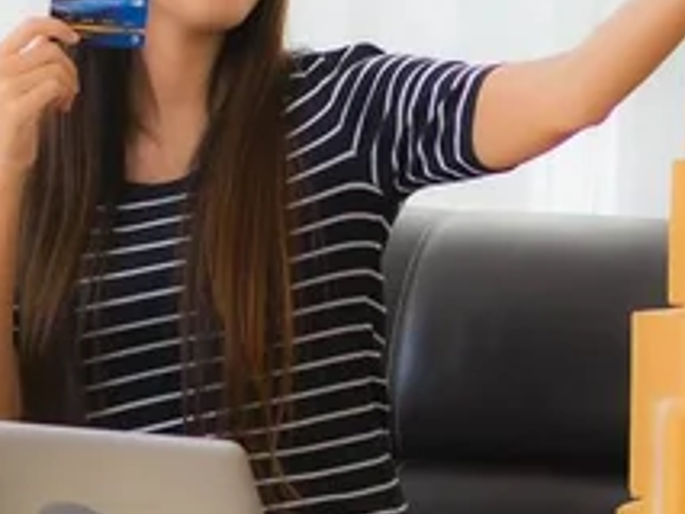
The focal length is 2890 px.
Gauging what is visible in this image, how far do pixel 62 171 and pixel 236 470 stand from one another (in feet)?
1.79

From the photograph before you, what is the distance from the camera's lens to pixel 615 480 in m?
2.76

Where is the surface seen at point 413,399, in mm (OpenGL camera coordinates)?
(69, -139, -2808)

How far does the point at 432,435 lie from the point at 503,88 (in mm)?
505

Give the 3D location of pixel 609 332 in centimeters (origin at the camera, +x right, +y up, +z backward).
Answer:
(25, -7, -276)

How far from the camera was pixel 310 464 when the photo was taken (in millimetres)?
2485

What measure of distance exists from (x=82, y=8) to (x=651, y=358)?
0.58 m

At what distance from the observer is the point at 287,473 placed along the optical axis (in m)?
2.48

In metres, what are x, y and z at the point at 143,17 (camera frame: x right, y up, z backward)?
(-0.17, 0.20, -2.46)

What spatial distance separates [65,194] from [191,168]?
0.38 feet

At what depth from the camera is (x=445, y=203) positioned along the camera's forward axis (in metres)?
3.38

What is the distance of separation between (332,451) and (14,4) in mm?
1248

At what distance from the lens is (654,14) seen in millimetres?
2225

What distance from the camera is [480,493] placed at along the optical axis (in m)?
2.78

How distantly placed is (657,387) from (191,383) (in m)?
0.44

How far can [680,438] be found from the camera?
1.75m

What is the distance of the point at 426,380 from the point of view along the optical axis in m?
2.80

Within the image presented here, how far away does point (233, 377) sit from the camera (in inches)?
97.4
